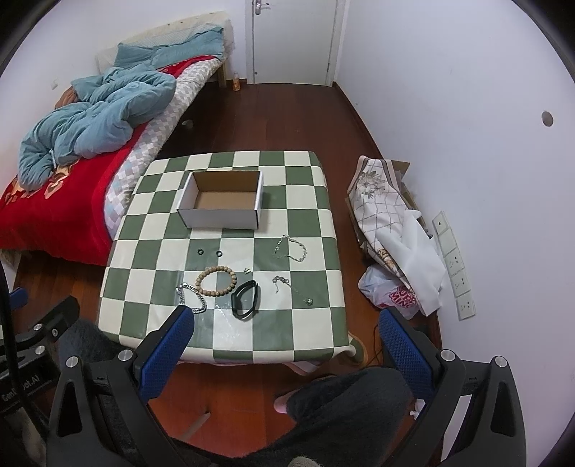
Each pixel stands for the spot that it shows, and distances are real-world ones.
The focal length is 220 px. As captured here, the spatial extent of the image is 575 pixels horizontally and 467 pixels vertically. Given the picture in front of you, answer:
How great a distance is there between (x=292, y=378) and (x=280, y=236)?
22.20 inches

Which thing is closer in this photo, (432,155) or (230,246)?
(230,246)

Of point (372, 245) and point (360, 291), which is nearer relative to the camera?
point (372, 245)

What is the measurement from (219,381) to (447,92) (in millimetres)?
1475

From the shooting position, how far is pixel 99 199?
1.602 feet

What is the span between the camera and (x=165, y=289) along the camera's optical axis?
41.9 centimetres

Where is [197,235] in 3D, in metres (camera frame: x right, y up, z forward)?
(-0.206, 0.021, 0.488)

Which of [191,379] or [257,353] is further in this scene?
[191,379]

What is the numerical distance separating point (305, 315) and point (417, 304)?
21.78 inches

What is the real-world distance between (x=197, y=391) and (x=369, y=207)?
38.97 inches

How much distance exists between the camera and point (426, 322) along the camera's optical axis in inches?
31.86

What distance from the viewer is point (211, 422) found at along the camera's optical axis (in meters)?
0.60

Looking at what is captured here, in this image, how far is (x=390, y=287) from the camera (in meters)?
0.76

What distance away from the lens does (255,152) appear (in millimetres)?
641

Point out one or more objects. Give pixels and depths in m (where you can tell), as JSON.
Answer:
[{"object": "thin necklace", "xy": [291, 248]}, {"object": "empty box", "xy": [219, 217], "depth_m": 0.464}]

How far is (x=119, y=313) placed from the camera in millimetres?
378

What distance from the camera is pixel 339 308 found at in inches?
16.61

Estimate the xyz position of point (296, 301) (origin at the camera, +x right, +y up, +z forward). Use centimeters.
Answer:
(1.9, -11.4, 42.6)
